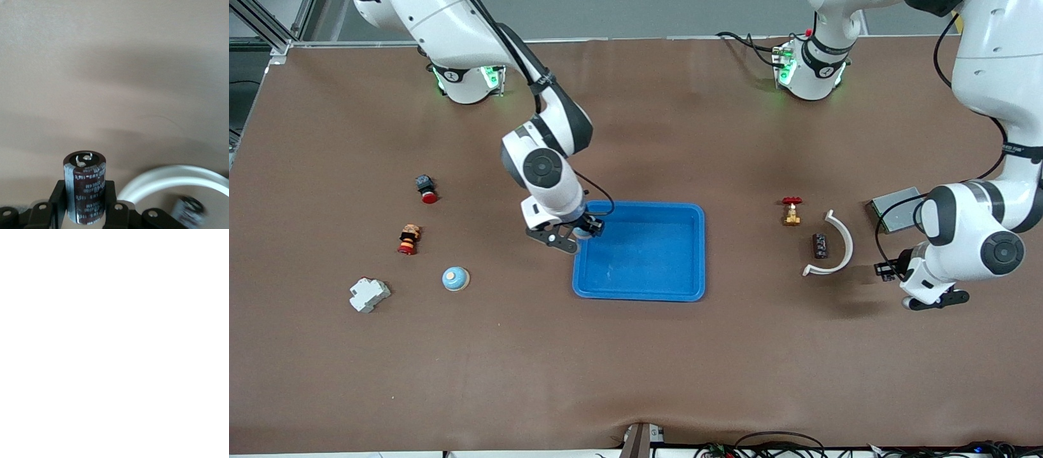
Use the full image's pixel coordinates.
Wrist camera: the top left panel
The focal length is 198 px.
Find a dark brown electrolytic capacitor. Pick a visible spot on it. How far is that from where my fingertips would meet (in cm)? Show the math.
Where the fingertips would meet: at (85, 198), depth ≈ 16.4 cm
Dark brown electrolytic capacitor: at (84, 187), depth ≈ 13.0 cm
Forward = object depth - fingertip depth = 13.0 - 16.4 = -3.4 cm
Right of the fingertips ≈ 0.2 cm
Down from the fingertips ≈ -2.0 cm
Total distance = √(forward² + right² + down²) = √((-3.4)² + 0.2² + (-2.0)²) = 3.9 cm
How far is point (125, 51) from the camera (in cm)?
19.1
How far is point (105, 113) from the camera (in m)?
0.21
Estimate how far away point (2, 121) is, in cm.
22.7
